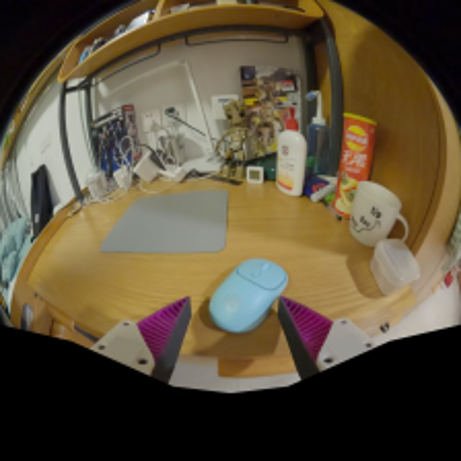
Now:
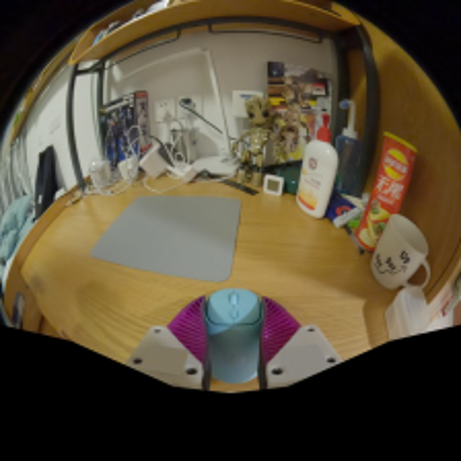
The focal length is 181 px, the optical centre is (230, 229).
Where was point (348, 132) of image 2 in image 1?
[317, 120]
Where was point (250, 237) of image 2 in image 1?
[238, 217]
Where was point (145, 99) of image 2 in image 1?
[132, 112]
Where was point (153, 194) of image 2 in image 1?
[149, 195]
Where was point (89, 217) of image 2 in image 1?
[92, 222]
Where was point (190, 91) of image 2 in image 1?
[173, 101]
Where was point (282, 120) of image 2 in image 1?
[258, 117]
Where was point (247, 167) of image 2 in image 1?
[231, 163]
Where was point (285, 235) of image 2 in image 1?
[268, 212]
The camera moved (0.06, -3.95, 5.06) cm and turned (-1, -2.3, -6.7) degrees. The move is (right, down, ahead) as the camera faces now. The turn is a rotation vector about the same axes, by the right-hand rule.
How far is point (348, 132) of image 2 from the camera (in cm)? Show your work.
Match in image 1: (317, 120)
Lens distortion: too large to triangulate
Estimated depth ≈ 31.2 cm
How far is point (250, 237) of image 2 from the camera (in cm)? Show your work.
Match in image 1: (238, 217)
Lens distortion: small
Without the rotation = (238, 217) rotated by (1, 2.3, 6.7) degrees = (247, 215)
Parallax in y = 215 - 237 = -22 px
Pixels from centre = 215 - 229 = -14 px
Depth = (focal length * move down - pixels from centre * move ahead) / parallax = (181 * (-3.95) - (-14) * 5.06) / (-22) = (-714.95 - (-70.84)) / (-22) = -644.11 / (-22) = 29.3 cm
